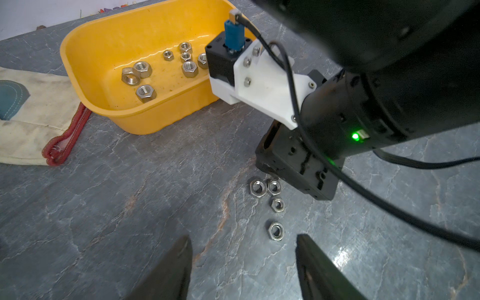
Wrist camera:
the yellow box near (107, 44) forward separation from the fingertips along the gripper's axis = 22.6 cm
the yellow box left-right relation to gripper = left
in-hand camera vertical offset from the gripper's centerline to the yellow box = up 10.4 cm
the nut near (130, 74) separation from fingertips = 27.9 cm
